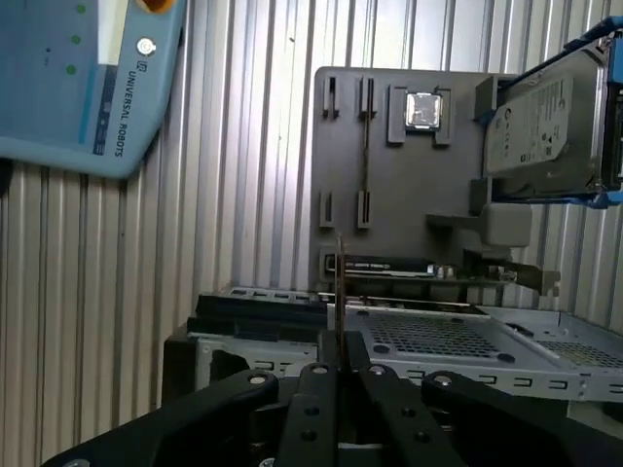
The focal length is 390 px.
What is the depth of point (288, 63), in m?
0.380
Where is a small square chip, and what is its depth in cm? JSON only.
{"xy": [422, 110], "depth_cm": 36.7}
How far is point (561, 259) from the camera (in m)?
0.399
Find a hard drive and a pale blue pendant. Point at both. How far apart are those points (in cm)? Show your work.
Hard drive: at (540, 123), depth ≈ 29.1 cm
Pale blue pendant: at (78, 88), depth ≈ 34.8 cm
Offset in the image plane ≈ 39.2 cm
Depth offset = 34.8 - 29.1 = 5.7 cm
Total distance = √(offset in the image plane² + depth offset²) = √(39.2² + 5.7²) = 39.6 cm
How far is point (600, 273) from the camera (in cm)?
40.1
